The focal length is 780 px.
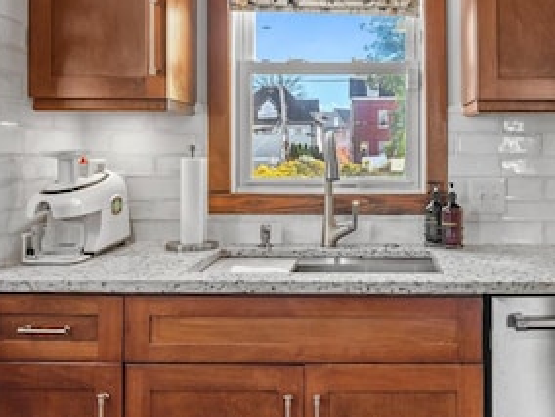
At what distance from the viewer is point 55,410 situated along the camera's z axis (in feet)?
7.62

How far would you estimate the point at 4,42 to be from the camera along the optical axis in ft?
8.30

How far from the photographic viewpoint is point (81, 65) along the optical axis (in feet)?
8.68

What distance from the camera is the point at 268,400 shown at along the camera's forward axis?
2.24m

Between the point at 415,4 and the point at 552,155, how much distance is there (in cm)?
77

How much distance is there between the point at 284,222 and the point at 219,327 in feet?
2.69

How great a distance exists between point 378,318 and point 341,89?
1.12m

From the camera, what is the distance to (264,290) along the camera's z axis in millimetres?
2214

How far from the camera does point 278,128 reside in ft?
10.0

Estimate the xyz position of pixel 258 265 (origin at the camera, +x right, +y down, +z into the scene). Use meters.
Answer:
(-0.06, 0.19, 2.76)

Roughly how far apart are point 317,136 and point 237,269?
747mm

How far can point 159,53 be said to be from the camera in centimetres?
261

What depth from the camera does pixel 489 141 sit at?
2851mm

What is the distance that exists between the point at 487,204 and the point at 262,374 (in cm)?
113

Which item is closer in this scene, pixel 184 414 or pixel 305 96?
pixel 184 414

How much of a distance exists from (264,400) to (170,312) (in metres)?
0.36

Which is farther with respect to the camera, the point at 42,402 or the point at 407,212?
the point at 407,212

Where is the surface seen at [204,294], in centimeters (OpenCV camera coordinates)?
(-20, 24, 225)

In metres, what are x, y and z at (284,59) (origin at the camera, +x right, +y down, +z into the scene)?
(0.03, -0.57, 3.02)

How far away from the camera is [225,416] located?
2.25 m

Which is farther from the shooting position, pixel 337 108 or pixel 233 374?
pixel 337 108
